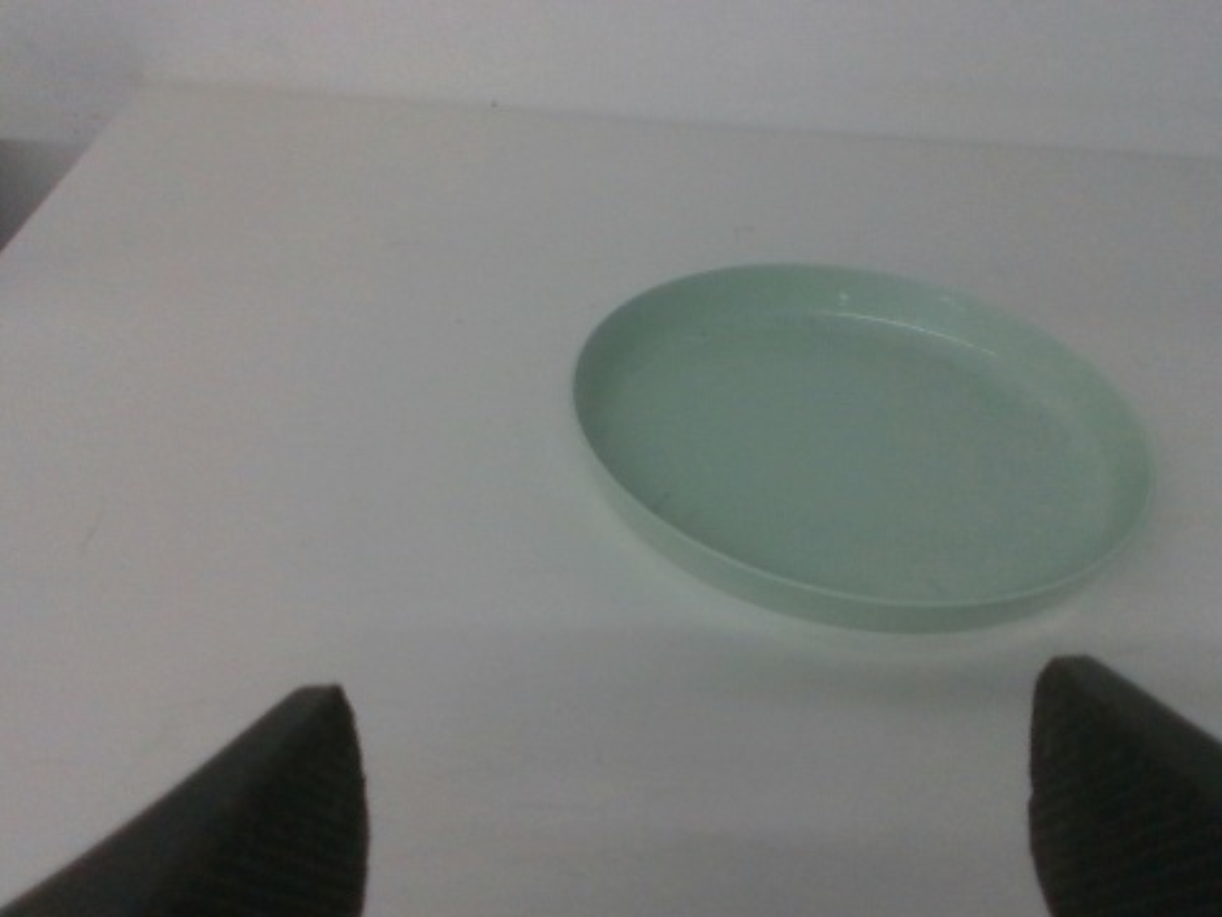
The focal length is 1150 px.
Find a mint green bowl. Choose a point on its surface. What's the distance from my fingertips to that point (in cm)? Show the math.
Where the fingertips would meet: at (720, 741), depth ≈ 11.9 cm
Mint green bowl: at (861, 439), depth ≈ 38.3 cm
Forward = object depth − fingertip depth = 38.3 − 11.9 = 26.4 cm
Right of the fingertips ≈ 5.5 cm
Down from the fingertips ≈ -3.7 cm
Total distance = √(forward² + right² + down²) = √(26.4² + 5.5² + (-3.7)²) = 27.2 cm
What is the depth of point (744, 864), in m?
0.25
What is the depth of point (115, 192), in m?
0.49
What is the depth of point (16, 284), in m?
0.42
